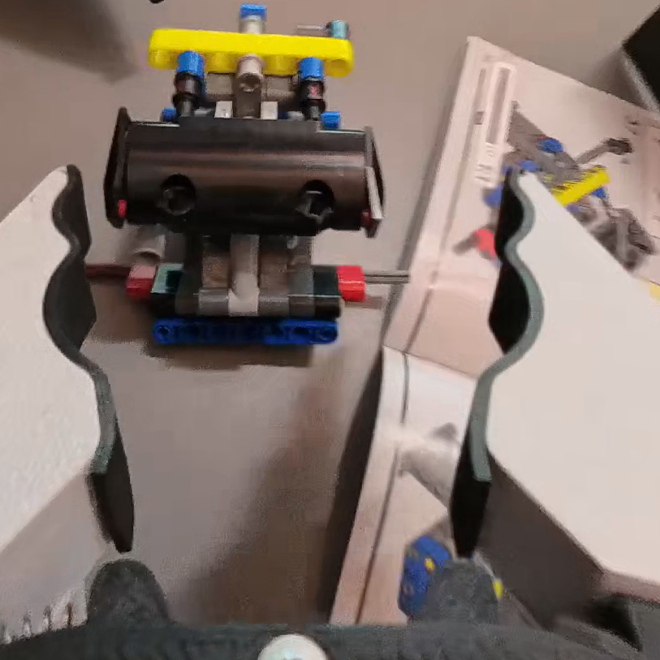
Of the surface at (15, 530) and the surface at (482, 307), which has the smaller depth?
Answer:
surface at (15, 530)
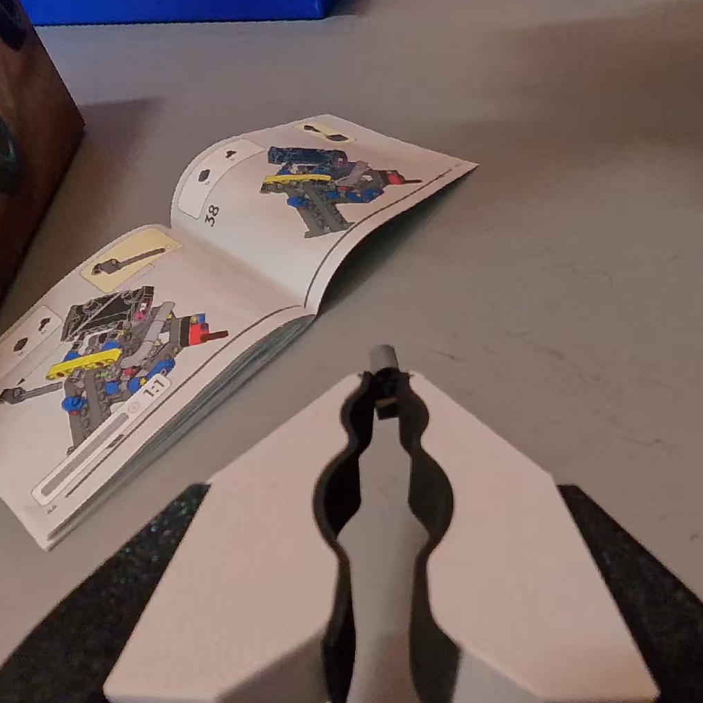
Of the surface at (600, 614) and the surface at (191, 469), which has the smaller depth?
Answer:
surface at (600, 614)
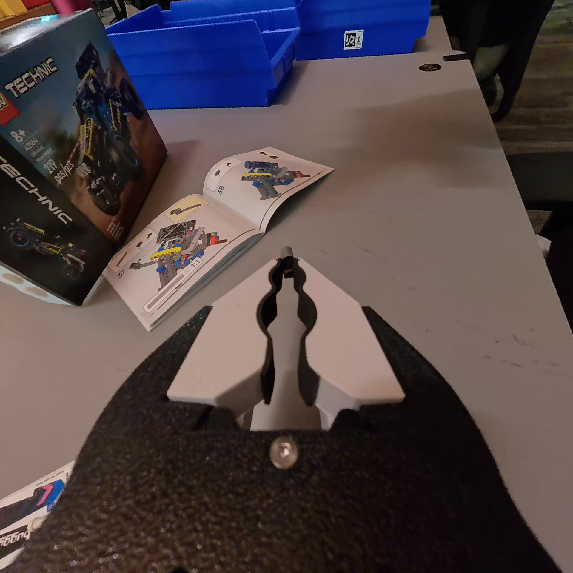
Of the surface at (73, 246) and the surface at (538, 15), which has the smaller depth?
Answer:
surface at (73, 246)
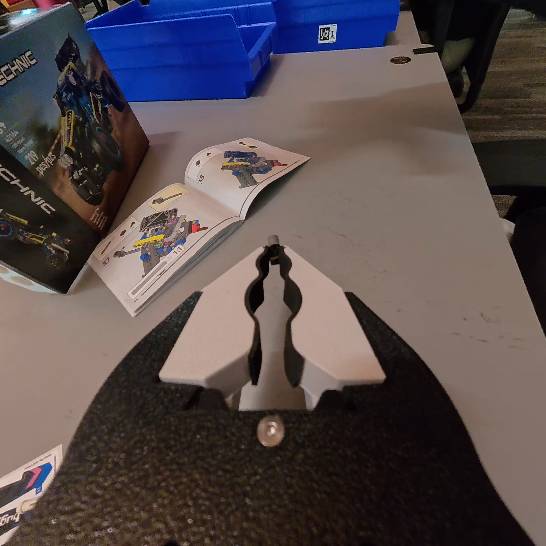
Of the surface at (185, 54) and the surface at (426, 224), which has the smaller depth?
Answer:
surface at (426, 224)
